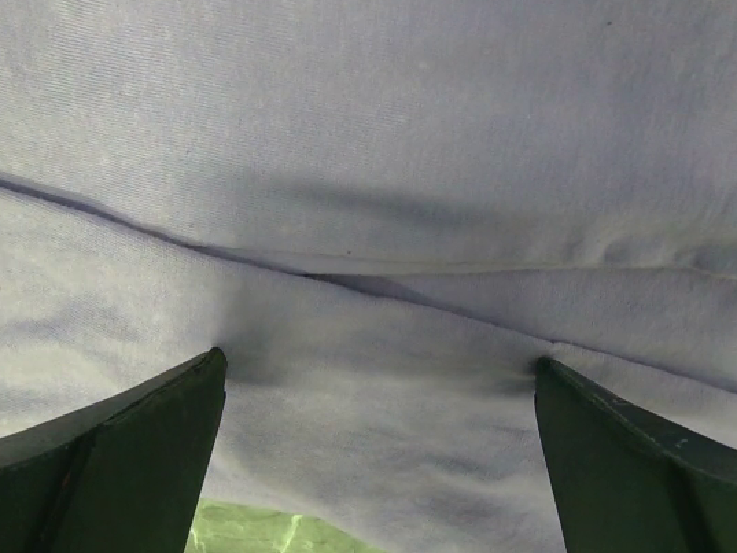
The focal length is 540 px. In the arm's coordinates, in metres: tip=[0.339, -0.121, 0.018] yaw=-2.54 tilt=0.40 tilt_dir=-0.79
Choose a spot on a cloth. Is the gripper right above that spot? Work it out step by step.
Cloth: at (391, 187)
Spot straight below the gripper: (381, 353)
Offset right in the image ≈ 0.003 m
Offset up in the image ≈ 0.049 m
Image right, in the arm's axes = (cos(yaw), sin(yaw)) = (cos(-2.54), sin(-2.54)) = (-0.824, -0.566)
Image up, in the arm's axes = (-sin(yaw), cos(yaw)) = (0.566, -0.824)
Move = offset right × image right + offset up × image up = 0.003 × (-0.824, -0.566) + 0.049 × (0.566, -0.824) = (0.025, -0.042) m
New position = tip + move = (0.339, -0.121) + (0.025, -0.042) = (0.364, -0.163) m
Length of the move = √(0.025² + (-0.042)²) = 0.049 m
Lined up (within 0.02 m)? 0.049 ≥ 0.02, so no
